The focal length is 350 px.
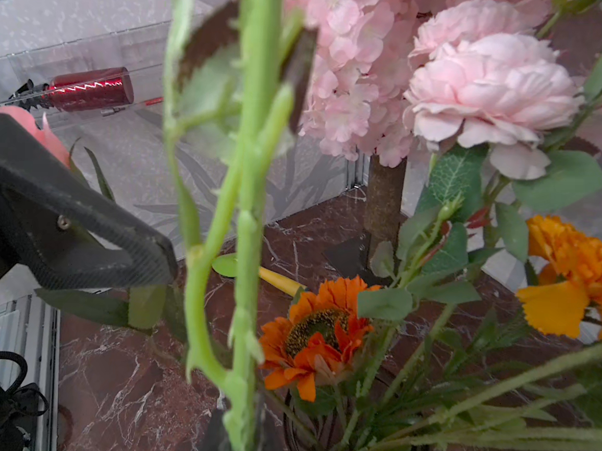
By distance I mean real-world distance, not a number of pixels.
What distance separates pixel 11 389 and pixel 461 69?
2.113 feet

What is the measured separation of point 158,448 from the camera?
0.436 m

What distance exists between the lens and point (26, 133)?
0.099m

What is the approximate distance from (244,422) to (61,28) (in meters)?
0.611

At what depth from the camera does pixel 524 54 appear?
0.592 ft

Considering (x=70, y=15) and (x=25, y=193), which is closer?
(x=25, y=193)

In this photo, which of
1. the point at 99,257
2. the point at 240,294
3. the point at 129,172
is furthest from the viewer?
the point at 129,172

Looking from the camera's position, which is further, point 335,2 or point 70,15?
point 70,15

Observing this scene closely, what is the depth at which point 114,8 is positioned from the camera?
0.493 meters

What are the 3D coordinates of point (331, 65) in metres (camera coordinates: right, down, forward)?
(0.023, -0.127, 0.307)

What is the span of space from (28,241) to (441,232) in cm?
20.3

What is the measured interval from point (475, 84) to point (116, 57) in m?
0.537

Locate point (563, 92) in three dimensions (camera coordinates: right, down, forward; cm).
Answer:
(11.2, -5.4, 17.7)

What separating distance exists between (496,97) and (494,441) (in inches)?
6.88

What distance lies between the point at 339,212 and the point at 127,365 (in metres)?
0.502

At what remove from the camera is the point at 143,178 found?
64.5cm

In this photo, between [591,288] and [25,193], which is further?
[591,288]

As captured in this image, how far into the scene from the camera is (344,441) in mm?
269

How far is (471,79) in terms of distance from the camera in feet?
0.599

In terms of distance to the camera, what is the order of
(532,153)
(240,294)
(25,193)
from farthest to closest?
(532,153) > (25,193) > (240,294)

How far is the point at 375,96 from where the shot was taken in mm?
308

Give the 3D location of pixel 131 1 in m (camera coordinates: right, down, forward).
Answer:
(-0.262, -0.321, 0.500)

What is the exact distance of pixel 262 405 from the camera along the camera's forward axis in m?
0.088
